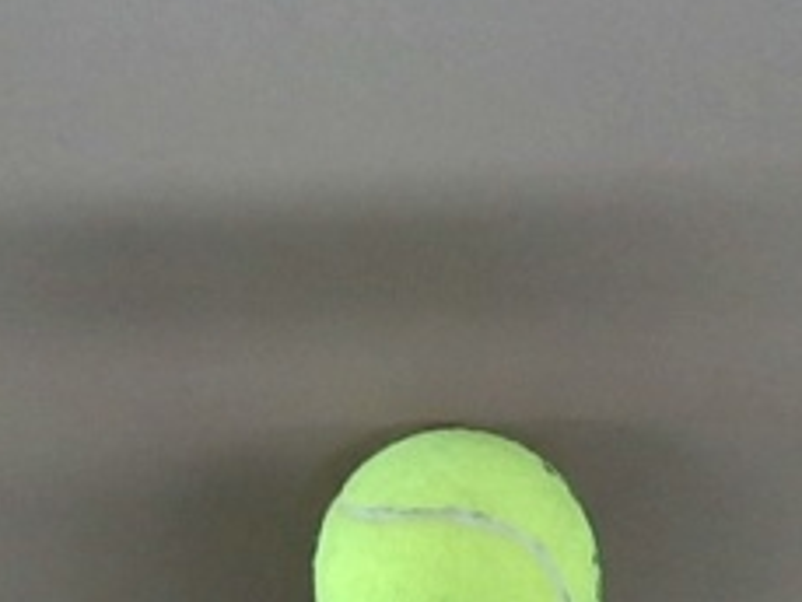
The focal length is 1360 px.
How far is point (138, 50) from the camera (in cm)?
32.2
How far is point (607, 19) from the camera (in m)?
0.319
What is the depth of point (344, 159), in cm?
32.4
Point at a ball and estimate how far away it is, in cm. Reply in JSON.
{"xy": [453, 526], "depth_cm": 29.2}
